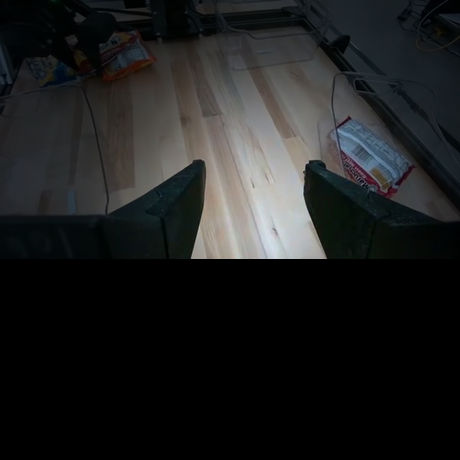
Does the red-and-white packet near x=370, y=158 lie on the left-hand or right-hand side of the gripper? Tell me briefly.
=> right
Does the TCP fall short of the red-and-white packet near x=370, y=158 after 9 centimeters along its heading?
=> Yes
